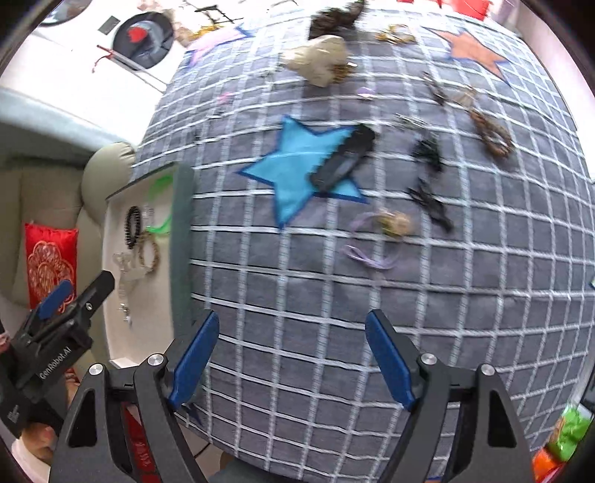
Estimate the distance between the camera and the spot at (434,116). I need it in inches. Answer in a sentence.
From where the picture was taken, the spot at (434,116) is about 7 inches away.
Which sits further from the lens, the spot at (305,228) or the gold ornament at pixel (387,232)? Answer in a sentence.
When the gold ornament at pixel (387,232) and the spot at (305,228) are compared by camera distance, the farther is the spot at (305,228).
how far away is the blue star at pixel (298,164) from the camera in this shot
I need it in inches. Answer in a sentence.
The blue star at pixel (298,164) has a depth from the camera of 9 inches.
